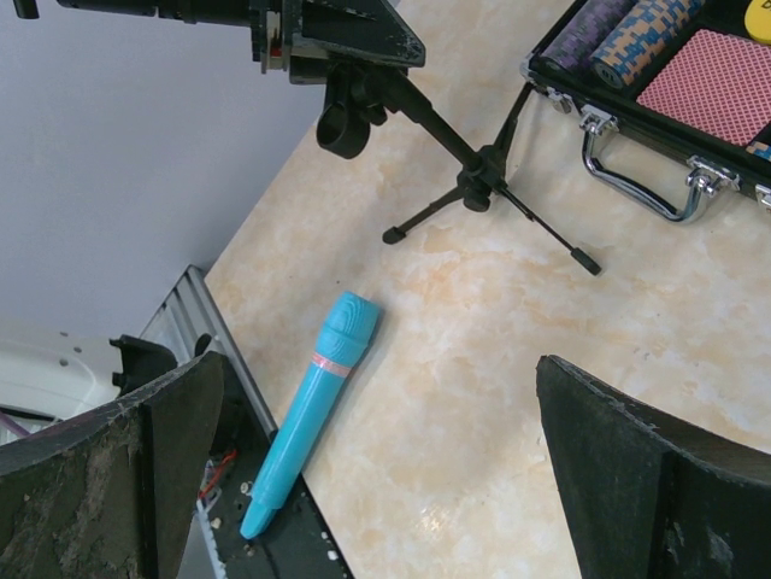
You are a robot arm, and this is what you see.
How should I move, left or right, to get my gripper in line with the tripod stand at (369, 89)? Left.
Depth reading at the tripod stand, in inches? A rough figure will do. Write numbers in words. Thirteen inches.
